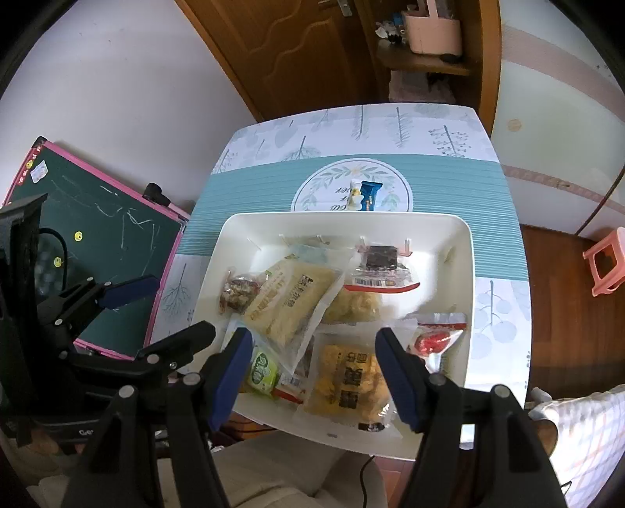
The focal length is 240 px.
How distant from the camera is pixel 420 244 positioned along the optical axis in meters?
0.279

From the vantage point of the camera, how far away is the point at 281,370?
0.944 feet

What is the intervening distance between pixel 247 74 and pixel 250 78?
0.037 m

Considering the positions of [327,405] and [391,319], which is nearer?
[327,405]

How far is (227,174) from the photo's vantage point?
1.705 ft

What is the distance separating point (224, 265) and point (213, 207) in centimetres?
23.1

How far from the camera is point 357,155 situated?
409mm

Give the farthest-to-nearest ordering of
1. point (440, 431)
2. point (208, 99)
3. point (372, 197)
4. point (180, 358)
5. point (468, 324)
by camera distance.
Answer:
point (208, 99) → point (372, 197) → point (468, 324) → point (180, 358) → point (440, 431)

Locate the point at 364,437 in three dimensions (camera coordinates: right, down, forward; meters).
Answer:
(0.047, 0.156, 0.179)

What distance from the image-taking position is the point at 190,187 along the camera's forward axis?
41.42 inches

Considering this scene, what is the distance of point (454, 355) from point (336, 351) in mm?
119

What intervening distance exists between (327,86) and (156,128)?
953 mm

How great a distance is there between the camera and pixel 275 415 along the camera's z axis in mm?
224

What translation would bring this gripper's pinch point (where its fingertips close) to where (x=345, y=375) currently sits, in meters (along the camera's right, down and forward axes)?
(0.028, 0.059, 0.070)

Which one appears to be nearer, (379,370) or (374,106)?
(379,370)

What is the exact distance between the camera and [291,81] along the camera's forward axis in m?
1.085

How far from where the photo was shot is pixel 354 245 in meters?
0.319

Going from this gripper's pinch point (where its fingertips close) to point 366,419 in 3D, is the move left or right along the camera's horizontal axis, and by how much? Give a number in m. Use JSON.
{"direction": "right", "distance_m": 0.045}

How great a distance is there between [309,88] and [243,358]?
4.923 ft

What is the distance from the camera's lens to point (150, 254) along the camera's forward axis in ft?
2.049

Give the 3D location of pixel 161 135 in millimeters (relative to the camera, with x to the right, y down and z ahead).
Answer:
(-700, -616, 810)

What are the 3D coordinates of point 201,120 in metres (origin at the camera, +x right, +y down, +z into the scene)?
(-0.600, -0.800, 1.002)

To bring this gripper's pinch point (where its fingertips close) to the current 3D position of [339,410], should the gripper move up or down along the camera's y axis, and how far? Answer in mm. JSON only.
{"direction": "down", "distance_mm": 90}

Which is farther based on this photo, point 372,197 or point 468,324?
point 372,197

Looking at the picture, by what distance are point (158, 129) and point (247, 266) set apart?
972 mm

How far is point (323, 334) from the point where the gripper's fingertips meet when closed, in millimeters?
109

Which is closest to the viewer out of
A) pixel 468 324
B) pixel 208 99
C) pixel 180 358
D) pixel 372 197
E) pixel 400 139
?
pixel 180 358
